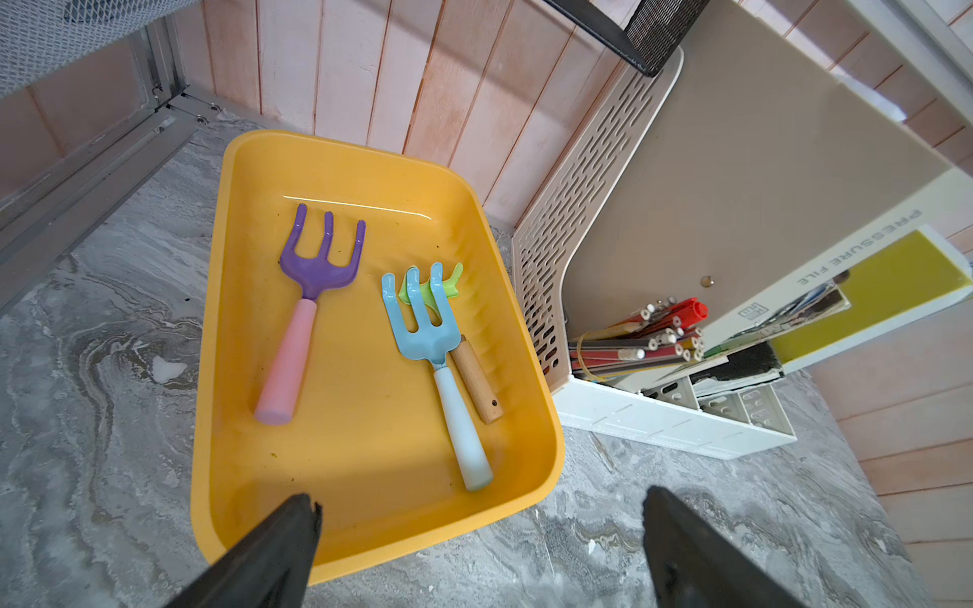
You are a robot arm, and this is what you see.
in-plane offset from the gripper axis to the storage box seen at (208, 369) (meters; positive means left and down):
[0.16, 0.03]
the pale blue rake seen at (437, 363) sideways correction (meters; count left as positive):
0.04
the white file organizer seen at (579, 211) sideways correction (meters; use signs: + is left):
-0.11
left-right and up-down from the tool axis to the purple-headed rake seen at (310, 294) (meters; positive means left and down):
[0.15, 0.04]
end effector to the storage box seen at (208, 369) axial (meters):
0.10
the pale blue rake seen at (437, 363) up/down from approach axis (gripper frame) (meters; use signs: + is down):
0.10
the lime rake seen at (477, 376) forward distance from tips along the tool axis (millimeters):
206
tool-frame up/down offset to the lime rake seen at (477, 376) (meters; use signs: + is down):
0.11
